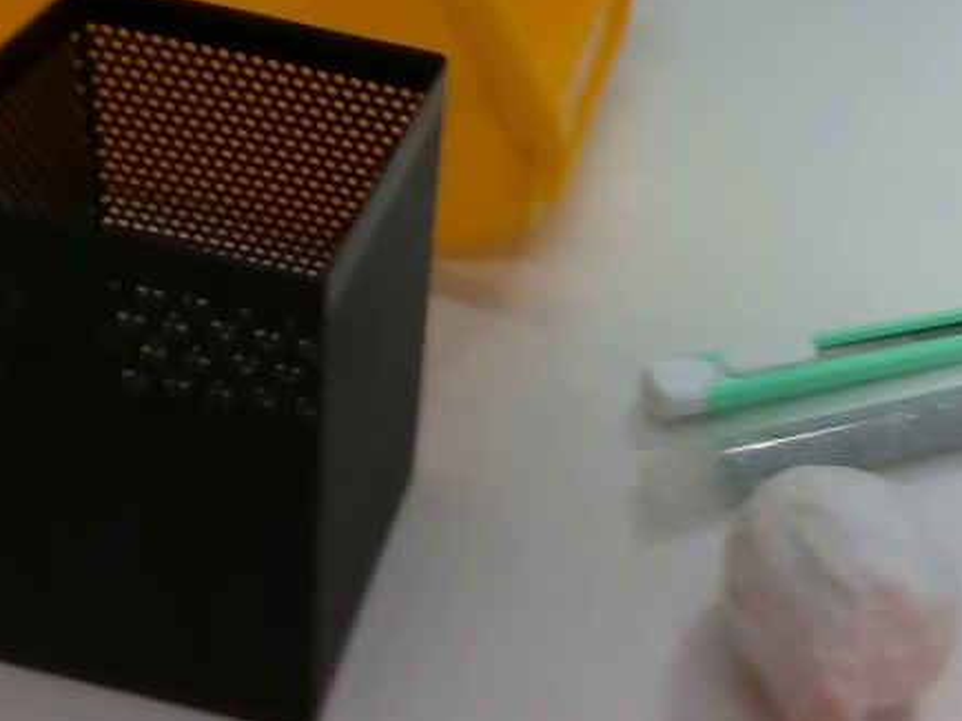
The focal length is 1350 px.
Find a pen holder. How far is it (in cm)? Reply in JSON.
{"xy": [178, 404], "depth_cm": 20.9}
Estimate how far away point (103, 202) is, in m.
0.273
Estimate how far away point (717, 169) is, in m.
0.437
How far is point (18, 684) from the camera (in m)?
0.249
